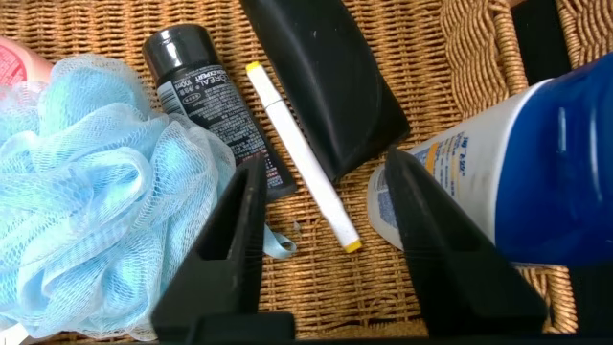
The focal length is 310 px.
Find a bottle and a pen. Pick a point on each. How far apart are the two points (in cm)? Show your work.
Bottle: at (518, 164), depth ≈ 8.2 cm
Pen: at (302, 157), depth ≈ 22.4 cm
Difference in the image plane ≈ 5.8 cm
Depth difference = 22.4 - 8.2 = 14.2 cm
Distance = √(difference in the image plane² + depth difference²) = √(5.8² + 14.2²) = 15.3 cm
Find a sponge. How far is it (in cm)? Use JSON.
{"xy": [86, 211], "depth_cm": 11.9}
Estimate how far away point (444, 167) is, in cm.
11.6
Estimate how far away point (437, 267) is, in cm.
8.0
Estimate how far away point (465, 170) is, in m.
0.103
